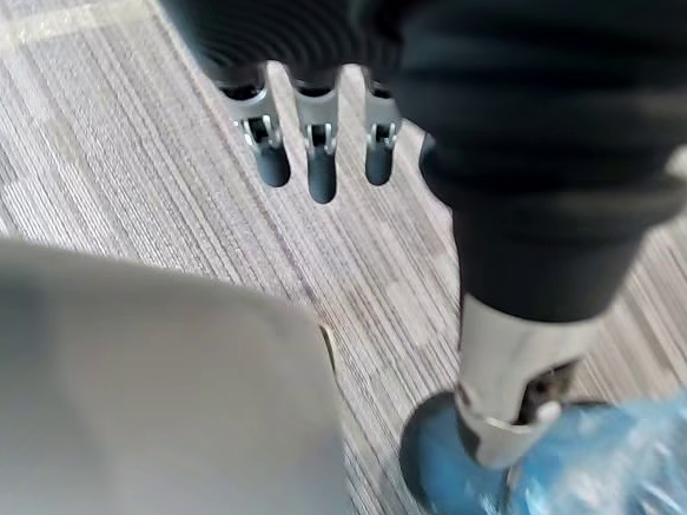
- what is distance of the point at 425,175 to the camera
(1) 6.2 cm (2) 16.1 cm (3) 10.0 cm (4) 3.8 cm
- 1
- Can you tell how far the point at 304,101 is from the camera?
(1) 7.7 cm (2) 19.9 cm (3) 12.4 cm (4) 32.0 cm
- 3
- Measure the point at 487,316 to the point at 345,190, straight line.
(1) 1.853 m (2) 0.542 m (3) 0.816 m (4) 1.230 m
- 2
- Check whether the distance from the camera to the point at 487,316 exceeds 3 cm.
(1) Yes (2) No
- 1
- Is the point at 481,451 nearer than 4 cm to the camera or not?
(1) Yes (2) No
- 2
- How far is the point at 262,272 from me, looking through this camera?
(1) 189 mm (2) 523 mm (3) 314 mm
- 2
